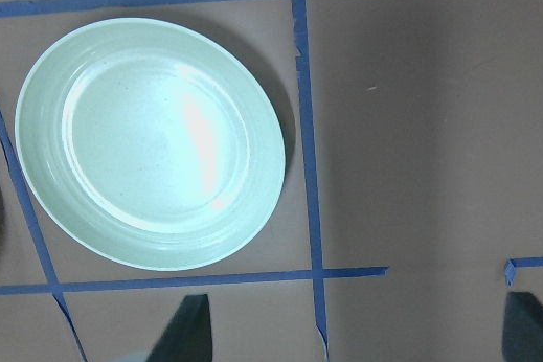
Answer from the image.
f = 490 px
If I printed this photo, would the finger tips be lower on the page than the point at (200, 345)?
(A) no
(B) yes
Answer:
(A)
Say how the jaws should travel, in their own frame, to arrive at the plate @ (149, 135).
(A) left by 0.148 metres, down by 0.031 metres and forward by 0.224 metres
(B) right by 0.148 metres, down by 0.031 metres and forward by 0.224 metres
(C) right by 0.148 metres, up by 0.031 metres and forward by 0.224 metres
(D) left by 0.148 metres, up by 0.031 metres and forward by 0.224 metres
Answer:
(D)
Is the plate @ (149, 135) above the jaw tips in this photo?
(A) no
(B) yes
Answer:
(B)
